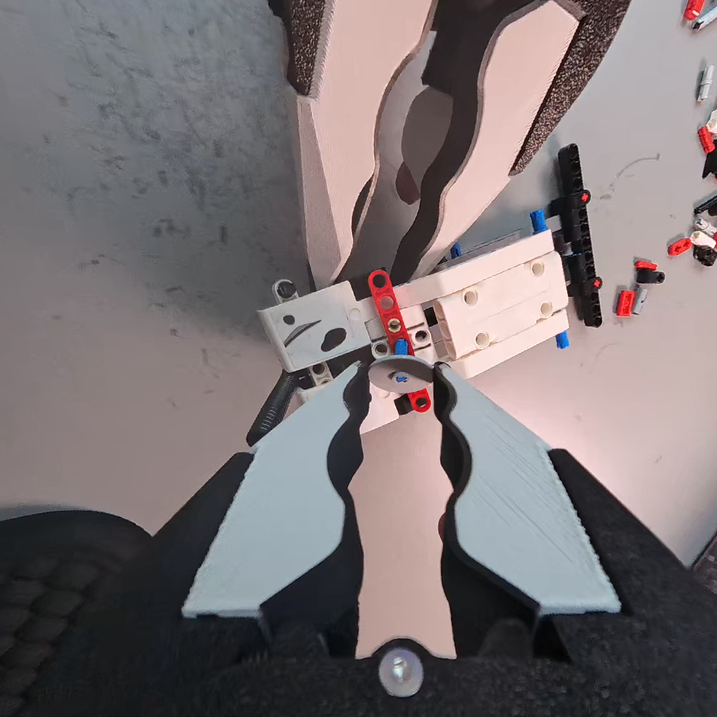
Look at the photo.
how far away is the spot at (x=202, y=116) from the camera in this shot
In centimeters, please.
It's roughly 20.3 cm from the lens.
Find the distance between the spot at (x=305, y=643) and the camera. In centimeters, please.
About 5.4 cm from the camera.
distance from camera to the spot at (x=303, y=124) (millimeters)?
It's about 122 mm away.
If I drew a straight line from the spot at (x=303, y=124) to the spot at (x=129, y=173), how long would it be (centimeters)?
The distance is about 11.5 cm.
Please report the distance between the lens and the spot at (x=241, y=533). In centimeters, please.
7.4 cm or so.
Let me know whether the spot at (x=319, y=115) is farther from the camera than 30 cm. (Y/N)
N
